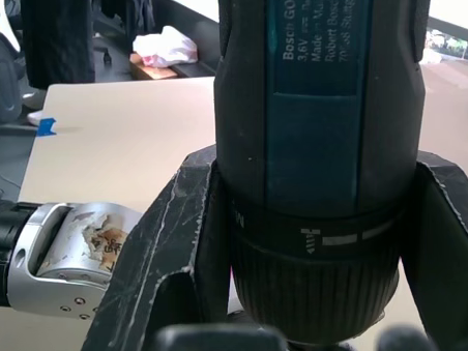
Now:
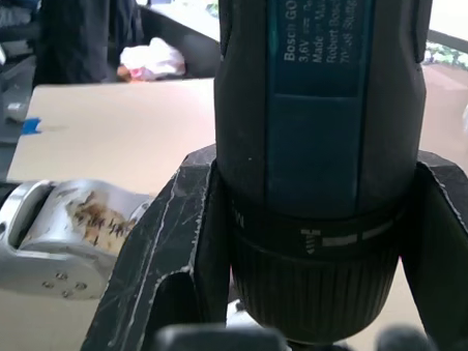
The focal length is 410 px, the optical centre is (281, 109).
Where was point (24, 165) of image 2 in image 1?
[39, 168]
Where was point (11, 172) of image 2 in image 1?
[27, 175]
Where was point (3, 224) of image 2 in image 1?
[23, 249]
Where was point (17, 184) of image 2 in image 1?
[35, 207]
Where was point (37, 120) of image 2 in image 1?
[52, 121]
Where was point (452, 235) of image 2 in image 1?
on the gripper
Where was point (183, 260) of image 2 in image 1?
on the gripper
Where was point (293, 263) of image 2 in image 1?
on the gripper
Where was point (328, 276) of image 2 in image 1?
on the gripper
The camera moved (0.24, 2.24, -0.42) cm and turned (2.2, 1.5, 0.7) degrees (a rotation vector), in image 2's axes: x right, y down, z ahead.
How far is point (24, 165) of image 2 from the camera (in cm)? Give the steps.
In image 1: (39, 168)
Lens distortion: small
Corrected for the turn = (39, 168) rotated by (-2.2, -1.5, -0.7) degrees = (24, 188)
Parallax in y = 188 − 165 = 23 px
Pixels from centre = 188 − 109 = 79 px
Depth = (focal length × move down − pixels from centre × move ahead) / parallax = (410 × 2.24 − 79 × (-0.42)) / 23 = (918.4 − (-33.18)) / 23 = 951.58 / 23 = 41.4 cm
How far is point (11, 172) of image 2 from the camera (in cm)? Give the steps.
In image 1: (27, 175)
Lens distortion: small
Corrected for the turn = (27, 175) rotated by (-2.2, -1.5, -0.7) degrees = (11, 196)
Parallax in y = 196 − 172 = 24 px
Pixels from centre = 196 − 109 = 87 px
Depth = (focal length × move down − pixels from centre × move ahead) / parallax = (410 × 2.24 − 87 × (-0.42)) / 24 = (918.4 − (-36.54)) / 24 = 954.94 / 24 = 39.8 cm
